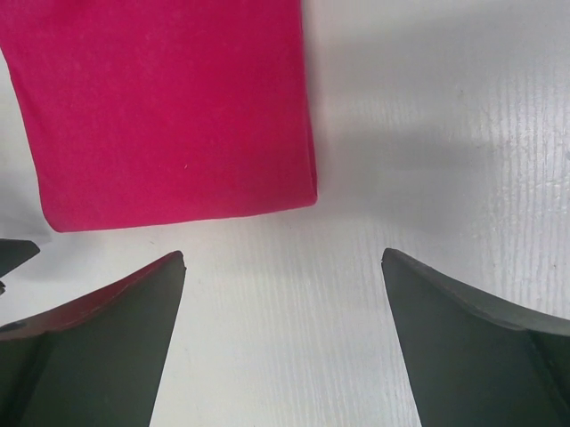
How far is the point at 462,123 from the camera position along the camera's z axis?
16.6 centimetres

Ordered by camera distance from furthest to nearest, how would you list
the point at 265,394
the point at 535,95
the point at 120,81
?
1. the point at 265,394
2. the point at 120,81
3. the point at 535,95

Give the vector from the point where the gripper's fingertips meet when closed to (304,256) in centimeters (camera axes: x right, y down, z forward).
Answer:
(1.3, 0.6, 6.8)

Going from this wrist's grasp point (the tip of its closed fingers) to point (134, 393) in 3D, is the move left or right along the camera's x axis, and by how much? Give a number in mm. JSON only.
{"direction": "left", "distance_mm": 43}

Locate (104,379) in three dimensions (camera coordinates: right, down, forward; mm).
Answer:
(-45, 40, 85)

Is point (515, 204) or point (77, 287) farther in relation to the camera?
point (77, 287)

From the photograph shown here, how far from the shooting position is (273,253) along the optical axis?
0.738ft

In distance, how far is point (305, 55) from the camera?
0.609 feet

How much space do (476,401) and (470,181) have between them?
120 mm

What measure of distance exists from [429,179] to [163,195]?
167mm

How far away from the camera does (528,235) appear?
168 mm

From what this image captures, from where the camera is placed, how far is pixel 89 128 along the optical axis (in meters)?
0.250

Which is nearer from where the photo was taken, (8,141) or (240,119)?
(240,119)

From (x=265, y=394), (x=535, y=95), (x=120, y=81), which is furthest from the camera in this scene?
(x=265, y=394)

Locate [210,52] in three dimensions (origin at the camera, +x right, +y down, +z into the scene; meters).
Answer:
(-0.043, -0.094, 0.195)

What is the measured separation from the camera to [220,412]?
0.930ft

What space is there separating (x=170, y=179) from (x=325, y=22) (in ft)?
0.436

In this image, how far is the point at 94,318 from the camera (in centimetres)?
8.2

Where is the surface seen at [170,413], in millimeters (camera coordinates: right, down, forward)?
(-104, 176, 310)

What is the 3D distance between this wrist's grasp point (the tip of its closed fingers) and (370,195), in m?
0.070

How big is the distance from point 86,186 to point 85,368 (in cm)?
22.2

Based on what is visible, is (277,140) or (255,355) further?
(255,355)

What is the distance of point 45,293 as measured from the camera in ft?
1.122

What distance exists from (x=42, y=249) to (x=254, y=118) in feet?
0.869

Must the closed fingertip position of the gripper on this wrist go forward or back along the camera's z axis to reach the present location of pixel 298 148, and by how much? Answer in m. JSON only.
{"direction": "forward", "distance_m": 0.036}

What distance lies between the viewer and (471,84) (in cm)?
16.0

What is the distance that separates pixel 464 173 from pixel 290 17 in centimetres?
11.7
